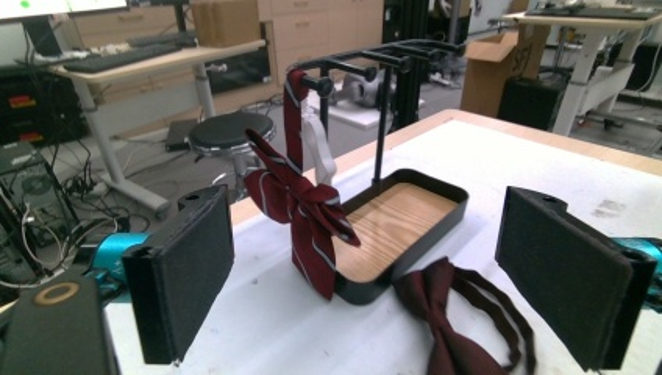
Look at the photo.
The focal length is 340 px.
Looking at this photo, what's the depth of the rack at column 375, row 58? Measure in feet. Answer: From the viewpoint of this photo, the rack at column 375, row 58 is 1.0 ft away.
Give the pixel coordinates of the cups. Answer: I can't see the cups here.
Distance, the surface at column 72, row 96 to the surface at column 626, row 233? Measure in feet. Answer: The 3D distance between the surface at column 72, row 96 and the surface at column 626, row 233 comes to 9.0 ft.
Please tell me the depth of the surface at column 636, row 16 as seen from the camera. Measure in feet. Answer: The surface at column 636, row 16 lies at roughly 4.9 ft from the camera.
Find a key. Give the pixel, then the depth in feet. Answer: I can't tell, because I don't see any key.
